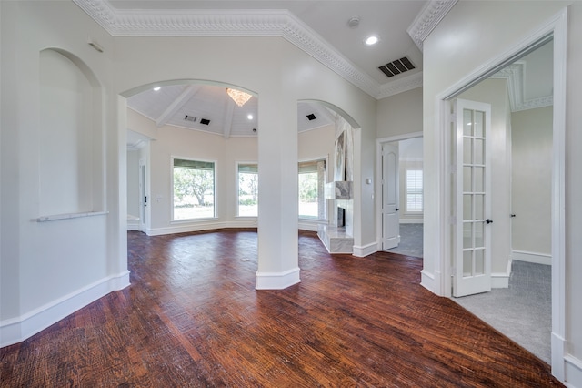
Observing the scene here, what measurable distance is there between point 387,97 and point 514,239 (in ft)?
12.2

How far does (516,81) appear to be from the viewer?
347 centimetres

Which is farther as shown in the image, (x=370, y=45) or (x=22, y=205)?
(x=370, y=45)

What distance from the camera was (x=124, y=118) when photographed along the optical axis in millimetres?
2943

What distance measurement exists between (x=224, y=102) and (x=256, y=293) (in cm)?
577

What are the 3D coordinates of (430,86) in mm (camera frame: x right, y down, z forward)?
(1815, -1390, 2936)

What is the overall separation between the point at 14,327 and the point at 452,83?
15.8 ft

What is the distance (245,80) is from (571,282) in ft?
11.4

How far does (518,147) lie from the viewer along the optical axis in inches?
169

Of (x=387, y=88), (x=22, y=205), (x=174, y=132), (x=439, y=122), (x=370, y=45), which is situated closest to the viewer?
(x=22, y=205)

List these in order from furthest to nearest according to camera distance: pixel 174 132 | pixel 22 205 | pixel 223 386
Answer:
pixel 174 132 → pixel 22 205 → pixel 223 386

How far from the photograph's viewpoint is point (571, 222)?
1439 mm

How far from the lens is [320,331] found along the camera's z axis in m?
2.04

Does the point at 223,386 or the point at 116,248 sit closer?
the point at 223,386

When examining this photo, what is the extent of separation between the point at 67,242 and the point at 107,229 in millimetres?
460

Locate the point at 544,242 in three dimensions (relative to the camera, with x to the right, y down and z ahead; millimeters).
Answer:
(4536, 871, 4043)

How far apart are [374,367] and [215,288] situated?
209cm

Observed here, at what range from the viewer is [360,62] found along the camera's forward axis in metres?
3.88

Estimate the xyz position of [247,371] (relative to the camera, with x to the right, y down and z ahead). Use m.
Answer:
(-0.30, 1.24, 1.58)

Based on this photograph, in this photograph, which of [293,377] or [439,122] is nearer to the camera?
[293,377]

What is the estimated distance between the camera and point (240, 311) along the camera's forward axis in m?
2.37

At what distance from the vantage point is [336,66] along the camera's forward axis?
12.2 ft

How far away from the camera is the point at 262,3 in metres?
2.68
